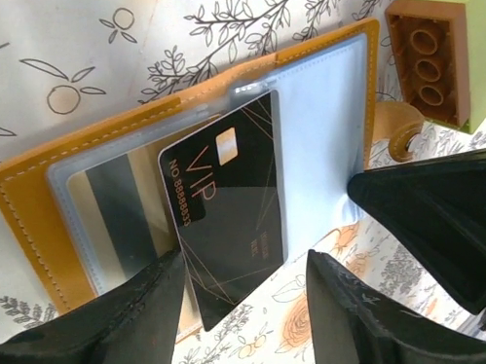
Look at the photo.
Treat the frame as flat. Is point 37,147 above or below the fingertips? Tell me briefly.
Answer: Point 37,147 appears above the fingertips in the frame.
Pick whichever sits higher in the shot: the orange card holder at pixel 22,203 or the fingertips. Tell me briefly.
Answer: In the shot, the orange card holder at pixel 22,203 appears higher than the fingertips.
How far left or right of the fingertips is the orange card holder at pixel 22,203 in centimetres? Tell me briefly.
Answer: Probably 6 cm left.
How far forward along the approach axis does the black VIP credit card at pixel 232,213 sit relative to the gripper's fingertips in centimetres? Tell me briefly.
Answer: The black VIP credit card at pixel 232,213: 2 cm.
